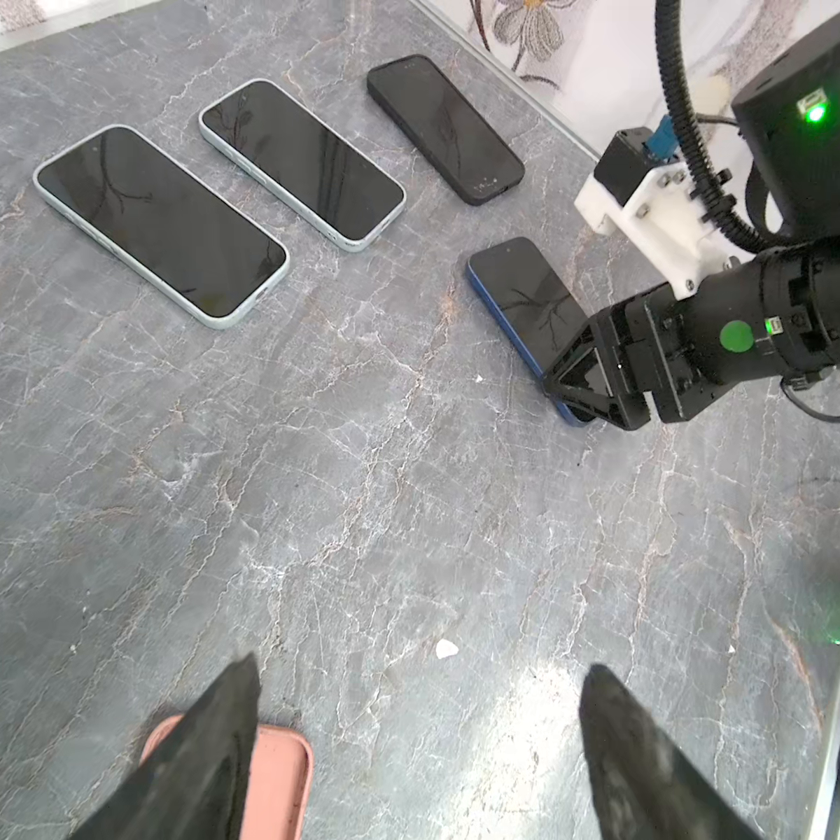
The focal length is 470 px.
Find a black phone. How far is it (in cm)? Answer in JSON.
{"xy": [416, 94], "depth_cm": 41.2}
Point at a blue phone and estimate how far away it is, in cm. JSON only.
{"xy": [538, 313], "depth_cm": 35.8}
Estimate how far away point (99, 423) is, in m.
0.256
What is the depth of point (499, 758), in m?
0.246
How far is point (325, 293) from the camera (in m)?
0.326
